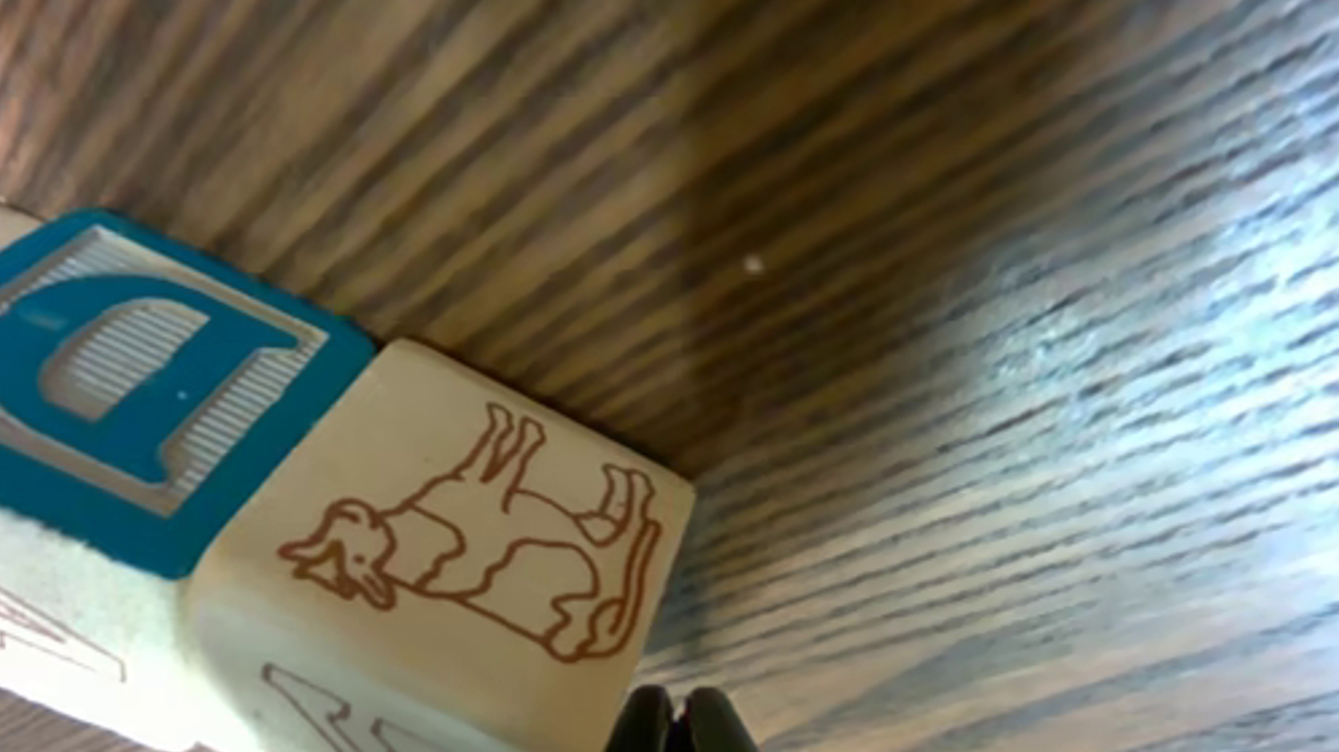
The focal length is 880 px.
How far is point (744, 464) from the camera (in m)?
0.081
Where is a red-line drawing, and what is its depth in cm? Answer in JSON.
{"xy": [478, 543], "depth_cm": 7.0}
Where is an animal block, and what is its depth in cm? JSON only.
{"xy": [424, 588], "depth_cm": 6.6}
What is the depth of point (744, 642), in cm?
9.8
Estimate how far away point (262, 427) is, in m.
0.072
